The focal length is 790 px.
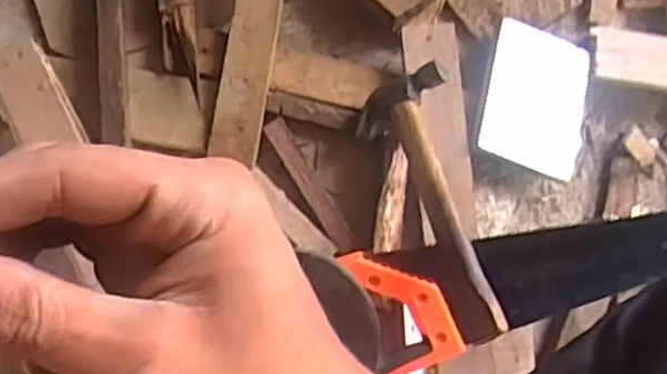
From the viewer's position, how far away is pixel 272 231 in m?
0.21

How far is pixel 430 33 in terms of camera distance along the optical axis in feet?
2.42

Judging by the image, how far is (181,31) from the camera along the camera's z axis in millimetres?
731

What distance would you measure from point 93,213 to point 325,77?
56.5 cm

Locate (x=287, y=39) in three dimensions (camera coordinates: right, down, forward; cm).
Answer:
(-4.6, -14.7, 77.5)

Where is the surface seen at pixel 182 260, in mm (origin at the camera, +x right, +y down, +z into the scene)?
(-39, 19, 204)

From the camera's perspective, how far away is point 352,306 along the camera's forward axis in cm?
64.7

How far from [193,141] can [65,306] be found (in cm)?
54.4

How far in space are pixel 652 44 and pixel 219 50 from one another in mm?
427

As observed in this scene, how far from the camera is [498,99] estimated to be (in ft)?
2.45

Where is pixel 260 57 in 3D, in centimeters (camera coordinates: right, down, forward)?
(-6.9, -12.2, 73.5)

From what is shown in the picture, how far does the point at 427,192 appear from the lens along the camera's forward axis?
663 mm

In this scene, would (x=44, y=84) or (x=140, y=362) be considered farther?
(x=44, y=84)

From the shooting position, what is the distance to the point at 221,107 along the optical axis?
0.73 meters

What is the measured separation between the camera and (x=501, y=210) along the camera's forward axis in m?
0.77

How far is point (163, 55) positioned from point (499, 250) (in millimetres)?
360

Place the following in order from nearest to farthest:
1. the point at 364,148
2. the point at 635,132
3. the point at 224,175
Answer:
the point at 224,175 → the point at 364,148 → the point at 635,132

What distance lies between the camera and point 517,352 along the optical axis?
73.2 cm

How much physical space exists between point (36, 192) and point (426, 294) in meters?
0.51

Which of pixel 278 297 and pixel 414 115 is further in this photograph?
pixel 414 115

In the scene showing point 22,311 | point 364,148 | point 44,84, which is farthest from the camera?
point 364,148

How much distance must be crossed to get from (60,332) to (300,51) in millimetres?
589
